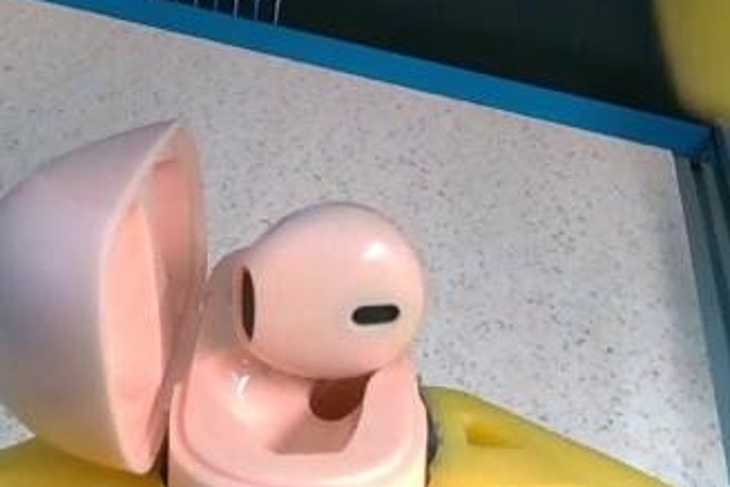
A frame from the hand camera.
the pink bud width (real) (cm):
1.6
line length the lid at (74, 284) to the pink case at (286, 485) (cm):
2.2
